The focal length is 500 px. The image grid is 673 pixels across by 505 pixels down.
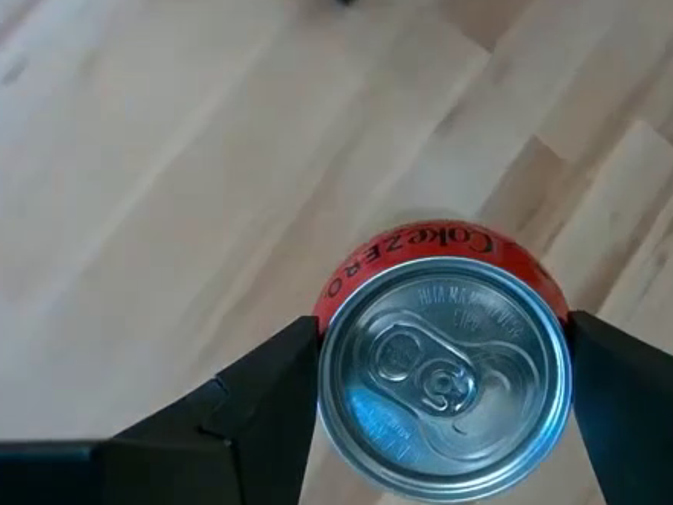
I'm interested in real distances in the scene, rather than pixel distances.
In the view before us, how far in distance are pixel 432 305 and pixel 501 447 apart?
0.103 ft

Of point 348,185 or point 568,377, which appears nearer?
point 568,377

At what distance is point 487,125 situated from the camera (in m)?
0.250

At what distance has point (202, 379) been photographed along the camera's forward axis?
0.234 metres

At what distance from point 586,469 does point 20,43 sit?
0.341m

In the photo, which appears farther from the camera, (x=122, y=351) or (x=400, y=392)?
(x=122, y=351)

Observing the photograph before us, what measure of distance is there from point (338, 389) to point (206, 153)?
0.170 metres

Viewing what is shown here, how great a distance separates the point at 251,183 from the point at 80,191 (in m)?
0.074

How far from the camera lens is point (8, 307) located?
22.9 centimetres

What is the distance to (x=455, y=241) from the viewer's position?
0.094 metres

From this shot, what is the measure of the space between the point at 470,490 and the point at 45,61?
0.247 metres

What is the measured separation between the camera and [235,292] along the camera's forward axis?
0.776 ft

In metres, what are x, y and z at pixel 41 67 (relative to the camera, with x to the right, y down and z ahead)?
(-0.129, -0.082, 0.235)

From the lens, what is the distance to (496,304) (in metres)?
0.090

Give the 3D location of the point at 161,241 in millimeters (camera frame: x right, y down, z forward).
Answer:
(-79, -5, 235)

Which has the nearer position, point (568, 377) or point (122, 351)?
point (568, 377)

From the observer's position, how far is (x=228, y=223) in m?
0.238

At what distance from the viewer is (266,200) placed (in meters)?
0.240

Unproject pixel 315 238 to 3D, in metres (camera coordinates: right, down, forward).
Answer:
(-0.009, -0.007, 0.240)

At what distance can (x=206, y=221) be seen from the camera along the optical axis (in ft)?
0.778

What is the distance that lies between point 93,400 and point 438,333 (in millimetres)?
192
